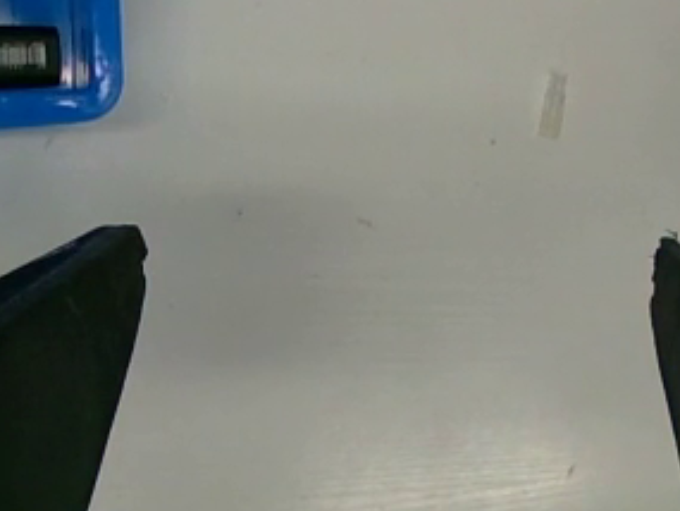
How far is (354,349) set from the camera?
17.71 inches

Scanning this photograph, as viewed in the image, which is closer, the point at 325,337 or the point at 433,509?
the point at 325,337

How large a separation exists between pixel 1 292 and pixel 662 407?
1.507 ft

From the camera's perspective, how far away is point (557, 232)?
0.478 metres

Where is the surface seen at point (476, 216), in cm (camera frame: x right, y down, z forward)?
(6.8, -2.0, 46.2)

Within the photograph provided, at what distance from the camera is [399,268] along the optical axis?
0.453 m

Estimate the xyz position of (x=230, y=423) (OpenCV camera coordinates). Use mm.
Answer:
(-48, 74, 435)

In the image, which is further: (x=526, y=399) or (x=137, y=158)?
(x=526, y=399)

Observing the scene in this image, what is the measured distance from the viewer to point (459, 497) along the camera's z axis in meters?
0.478

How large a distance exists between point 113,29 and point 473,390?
0.837ft

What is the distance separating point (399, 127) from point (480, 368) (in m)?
0.128

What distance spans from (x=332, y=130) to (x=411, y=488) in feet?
0.585

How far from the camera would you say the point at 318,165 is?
43.3cm

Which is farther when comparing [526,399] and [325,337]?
[526,399]

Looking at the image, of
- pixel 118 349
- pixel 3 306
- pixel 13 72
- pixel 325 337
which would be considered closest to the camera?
pixel 3 306

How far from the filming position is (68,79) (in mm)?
386

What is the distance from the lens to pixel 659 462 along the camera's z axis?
517 millimetres

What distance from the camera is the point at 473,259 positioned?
0.464m

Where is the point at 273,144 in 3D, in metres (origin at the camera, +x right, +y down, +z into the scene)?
(-0.029, -0.051, 0.425)

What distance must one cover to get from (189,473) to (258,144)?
148 mm

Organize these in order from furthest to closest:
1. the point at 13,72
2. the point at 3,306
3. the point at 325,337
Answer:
the point at 325,337 > the point at 13,72 > the point at 3,306

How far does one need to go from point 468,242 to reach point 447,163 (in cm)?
4.1

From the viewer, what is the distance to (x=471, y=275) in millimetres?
465
